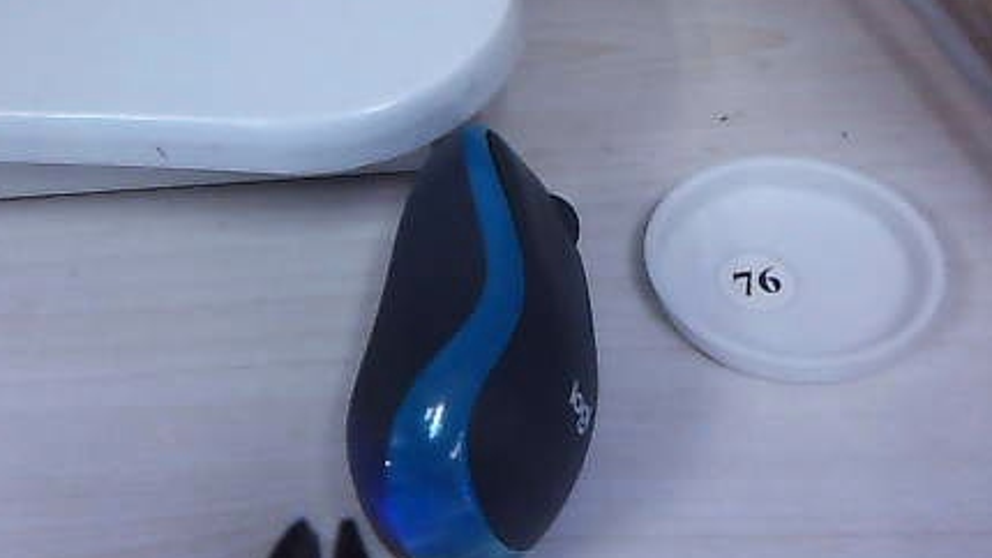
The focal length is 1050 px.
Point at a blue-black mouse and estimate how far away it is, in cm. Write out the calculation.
Location: (474, 388)
Opposite edges: (372, 330), (596, 393)
Size in pixels = √((596 − 372)² + (393 − 330)²) = 233 px
Real size ≈ 4.5 cm
Depth = focal length × real size / size in pixels = 1050 × 4.5 / 233 = 20.3 cm
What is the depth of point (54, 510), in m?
0.235
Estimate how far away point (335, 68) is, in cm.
25.2
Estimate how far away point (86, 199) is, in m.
0.308
